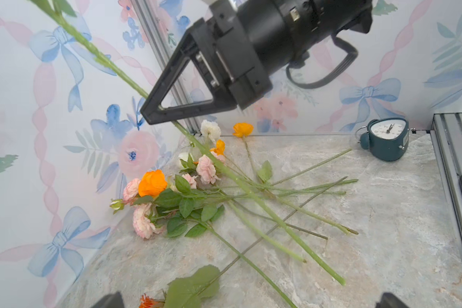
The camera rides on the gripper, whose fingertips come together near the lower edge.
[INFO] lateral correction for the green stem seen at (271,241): right
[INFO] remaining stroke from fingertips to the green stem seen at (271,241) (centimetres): 30.8
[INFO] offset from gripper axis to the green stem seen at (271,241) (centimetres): right 4.2; down 26.8
